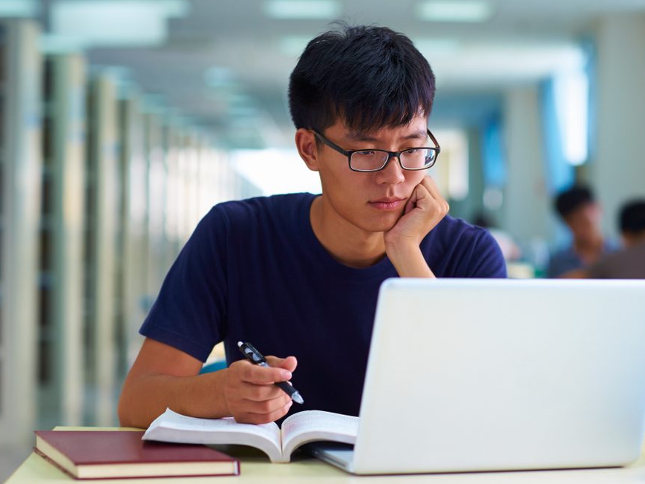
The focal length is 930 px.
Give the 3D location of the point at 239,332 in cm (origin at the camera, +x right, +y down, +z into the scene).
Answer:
(-16, 17, 178)

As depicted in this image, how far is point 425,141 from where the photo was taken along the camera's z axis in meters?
1.62

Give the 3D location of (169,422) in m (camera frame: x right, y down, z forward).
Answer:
(-0.21, 0.25, 1.30)

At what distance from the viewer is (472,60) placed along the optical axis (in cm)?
1031

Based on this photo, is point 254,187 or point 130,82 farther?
point 254,187

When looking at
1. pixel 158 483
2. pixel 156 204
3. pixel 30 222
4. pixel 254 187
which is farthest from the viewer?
pixel 254 187

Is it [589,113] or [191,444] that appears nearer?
[191,444]

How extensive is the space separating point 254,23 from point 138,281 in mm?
4112

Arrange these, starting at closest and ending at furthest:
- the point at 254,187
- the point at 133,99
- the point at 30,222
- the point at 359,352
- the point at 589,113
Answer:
the point at 359,352 → the point at 30,222 → the point at 589,113 → the point at 133,99 → the point at 254,187

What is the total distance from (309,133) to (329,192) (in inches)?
4.5

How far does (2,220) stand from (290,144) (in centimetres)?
1431

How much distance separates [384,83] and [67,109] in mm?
5734

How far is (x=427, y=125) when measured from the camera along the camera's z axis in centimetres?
168

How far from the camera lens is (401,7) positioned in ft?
25.3

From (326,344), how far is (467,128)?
1518 cm

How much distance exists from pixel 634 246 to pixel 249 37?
542 centimetres

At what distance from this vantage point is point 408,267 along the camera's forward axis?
5.42 feet

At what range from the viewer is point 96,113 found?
8586 millimetres

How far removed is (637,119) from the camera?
772cm

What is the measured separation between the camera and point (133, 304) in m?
10.1

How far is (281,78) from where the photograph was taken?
1131cm

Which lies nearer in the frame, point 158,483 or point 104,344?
point 158,483

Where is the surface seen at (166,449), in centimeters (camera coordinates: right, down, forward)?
(-21, 28, 125)
